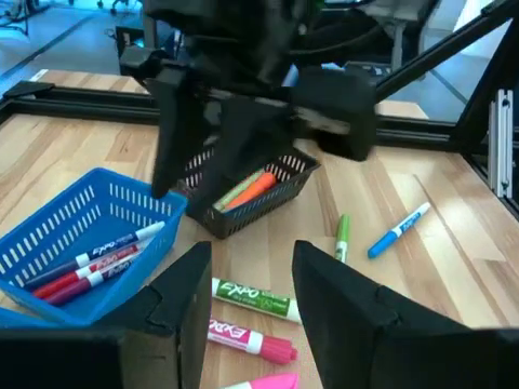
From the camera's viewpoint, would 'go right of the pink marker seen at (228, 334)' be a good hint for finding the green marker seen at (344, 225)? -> yes
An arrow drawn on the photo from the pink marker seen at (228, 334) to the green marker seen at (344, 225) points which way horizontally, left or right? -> right
